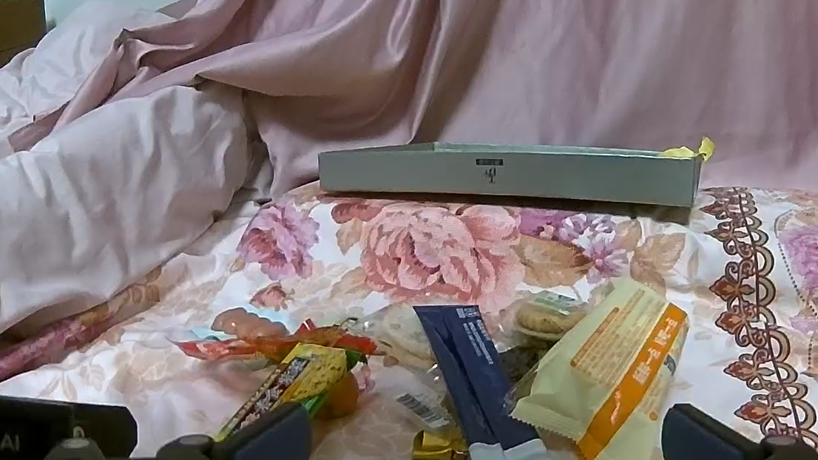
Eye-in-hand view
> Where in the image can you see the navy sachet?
[480, 391]
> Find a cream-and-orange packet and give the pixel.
[617, 376]
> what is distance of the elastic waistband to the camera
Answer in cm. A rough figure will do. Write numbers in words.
Not in view
